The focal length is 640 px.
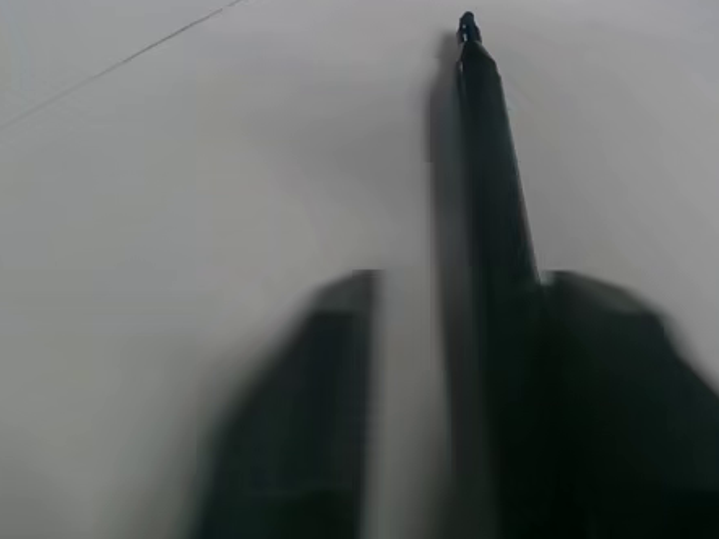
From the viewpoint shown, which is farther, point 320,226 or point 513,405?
point 320,226

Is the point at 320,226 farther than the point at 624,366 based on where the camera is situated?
Yes

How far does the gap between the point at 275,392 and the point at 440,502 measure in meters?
0.029

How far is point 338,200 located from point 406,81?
0.094ft

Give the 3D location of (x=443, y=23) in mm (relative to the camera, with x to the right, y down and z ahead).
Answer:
(17, -49, 124)

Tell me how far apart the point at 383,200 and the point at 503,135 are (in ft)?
0.074

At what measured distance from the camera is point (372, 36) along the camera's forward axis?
0.409 ft

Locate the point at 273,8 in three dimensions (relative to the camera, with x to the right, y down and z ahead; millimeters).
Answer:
(-18, -54, 130)

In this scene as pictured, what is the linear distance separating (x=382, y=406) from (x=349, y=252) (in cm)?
2.6

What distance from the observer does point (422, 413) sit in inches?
3.58

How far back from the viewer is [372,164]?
0.364 feet

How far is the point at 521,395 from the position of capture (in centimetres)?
8.0

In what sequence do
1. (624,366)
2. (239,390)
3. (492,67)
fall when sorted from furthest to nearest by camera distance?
1. (492,67)
2. (239,390)
3. (624,366)

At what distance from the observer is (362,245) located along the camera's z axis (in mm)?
104

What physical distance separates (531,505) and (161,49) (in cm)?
10.6

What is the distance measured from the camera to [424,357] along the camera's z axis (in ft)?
0.311

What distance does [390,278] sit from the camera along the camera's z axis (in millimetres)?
101

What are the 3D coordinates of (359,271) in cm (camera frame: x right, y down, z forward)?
(0.0, 0.0, 10.2)

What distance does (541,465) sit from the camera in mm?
74

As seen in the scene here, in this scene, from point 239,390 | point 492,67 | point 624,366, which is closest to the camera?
point 624,366

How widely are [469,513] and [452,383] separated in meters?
0.018

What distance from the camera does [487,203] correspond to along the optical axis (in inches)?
3.74
